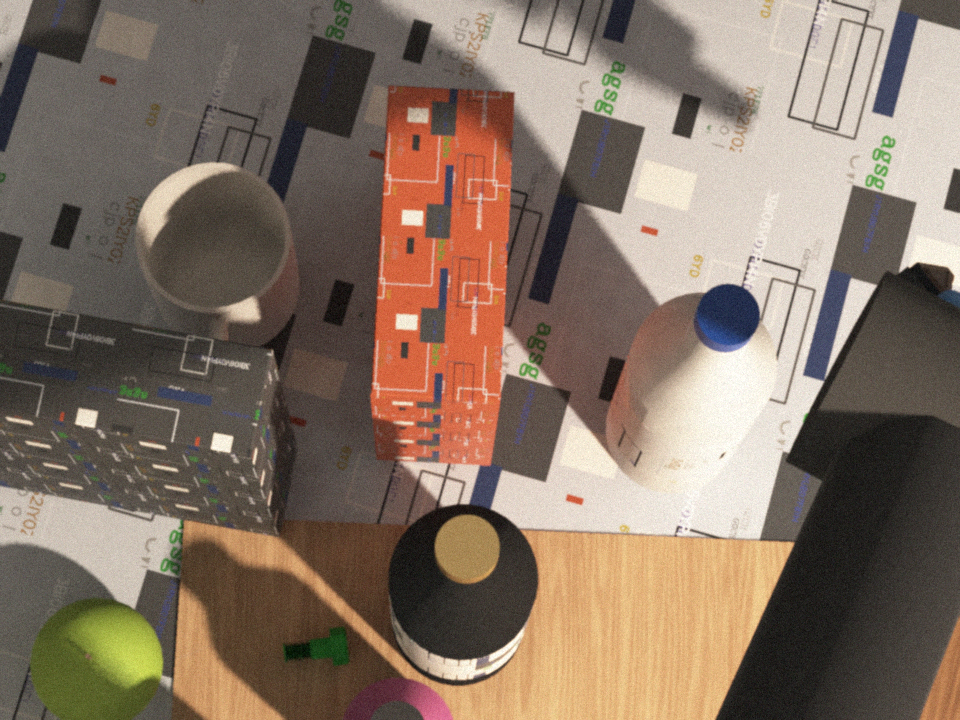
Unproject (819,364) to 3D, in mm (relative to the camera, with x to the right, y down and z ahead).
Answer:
(199, 3, 1583)

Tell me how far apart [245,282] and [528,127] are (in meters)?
0.193

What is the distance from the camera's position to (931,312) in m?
1.111

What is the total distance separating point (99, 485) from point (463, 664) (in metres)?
0.228

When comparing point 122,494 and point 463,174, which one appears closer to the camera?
point 463,174

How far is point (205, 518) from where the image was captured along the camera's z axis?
153.0 cm

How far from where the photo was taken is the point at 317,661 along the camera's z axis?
153.9cm

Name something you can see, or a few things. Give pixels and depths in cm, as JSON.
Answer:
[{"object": "mug", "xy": [219, 254], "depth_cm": 158.5}, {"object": "bottle", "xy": [461, 593], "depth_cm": 129.9}]

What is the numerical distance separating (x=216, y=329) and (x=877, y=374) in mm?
495

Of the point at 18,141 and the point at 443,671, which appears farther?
the point at 18,141

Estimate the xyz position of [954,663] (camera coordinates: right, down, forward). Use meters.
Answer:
(0.385, 0.246, 2.191)

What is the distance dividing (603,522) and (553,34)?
297 mm

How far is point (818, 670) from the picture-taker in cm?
100.5

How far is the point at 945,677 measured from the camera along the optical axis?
218.8cm

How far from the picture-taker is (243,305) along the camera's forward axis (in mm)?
1471

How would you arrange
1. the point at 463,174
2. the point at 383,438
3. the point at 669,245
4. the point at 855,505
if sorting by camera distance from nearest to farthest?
the point at 855,505 < the point at 463,174 < the point at 383,438 < the point at 669,245

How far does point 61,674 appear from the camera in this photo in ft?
4.831

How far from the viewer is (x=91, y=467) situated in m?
1.416
